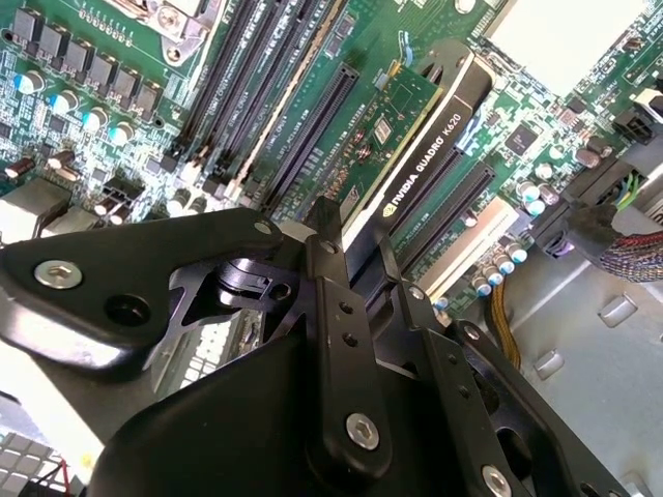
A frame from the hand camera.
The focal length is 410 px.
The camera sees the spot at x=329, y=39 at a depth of 17.2 cm.
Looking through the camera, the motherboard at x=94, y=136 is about 19.4 cm away.
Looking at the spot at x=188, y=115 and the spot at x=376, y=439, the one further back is the spot at x=188, y=115.
